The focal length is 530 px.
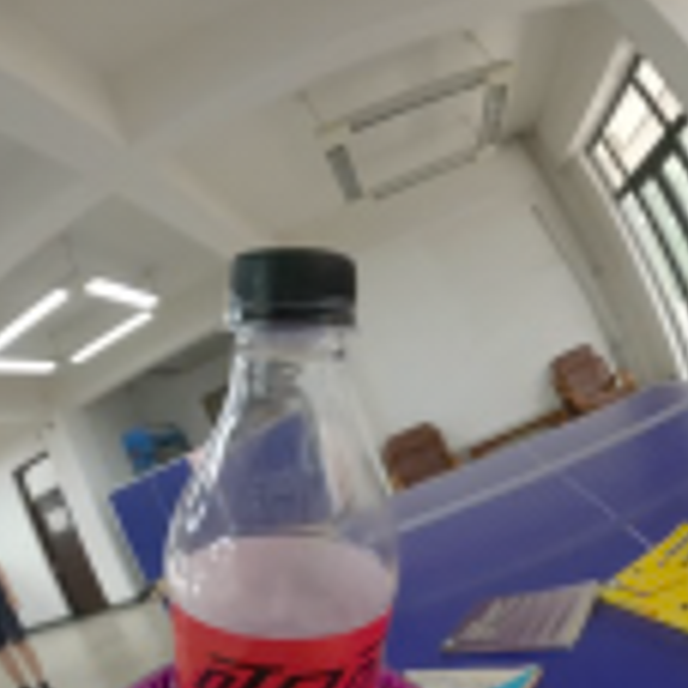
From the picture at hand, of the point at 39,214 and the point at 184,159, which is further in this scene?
the point at 184,159

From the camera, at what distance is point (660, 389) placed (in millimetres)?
1897

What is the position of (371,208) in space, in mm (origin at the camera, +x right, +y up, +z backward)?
(366, 1718, -6486)

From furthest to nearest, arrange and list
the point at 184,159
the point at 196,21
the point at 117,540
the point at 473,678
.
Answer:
1. the point at 117,540
2. the point at 184,159
3. the point at 196,21
4. the point at 473,678

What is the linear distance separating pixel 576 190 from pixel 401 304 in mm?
2740

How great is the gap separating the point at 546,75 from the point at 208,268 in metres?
4.61

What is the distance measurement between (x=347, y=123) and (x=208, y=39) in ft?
4.46

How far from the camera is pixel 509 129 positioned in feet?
19.73

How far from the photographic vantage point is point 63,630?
6.15m

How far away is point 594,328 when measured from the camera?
5.96 meters

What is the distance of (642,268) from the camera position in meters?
5.26

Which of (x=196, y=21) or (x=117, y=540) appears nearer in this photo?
(x=196, y=21)

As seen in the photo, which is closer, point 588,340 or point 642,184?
point 642,184

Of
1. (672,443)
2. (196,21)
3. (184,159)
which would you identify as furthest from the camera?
(184,159)

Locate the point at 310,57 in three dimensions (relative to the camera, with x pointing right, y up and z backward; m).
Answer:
(-0.130, 1.668, -2.695)

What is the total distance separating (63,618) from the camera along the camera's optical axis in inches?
268.80

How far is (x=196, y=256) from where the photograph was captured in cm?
590.5

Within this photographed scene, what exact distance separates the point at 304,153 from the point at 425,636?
475.0cm

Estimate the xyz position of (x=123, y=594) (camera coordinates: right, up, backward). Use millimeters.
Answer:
(-3110, -3471, -6406)

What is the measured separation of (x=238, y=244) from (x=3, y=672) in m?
5.70

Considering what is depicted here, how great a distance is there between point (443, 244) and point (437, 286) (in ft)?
1.77

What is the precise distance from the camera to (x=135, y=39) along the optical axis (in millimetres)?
2612

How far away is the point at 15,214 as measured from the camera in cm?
284.3
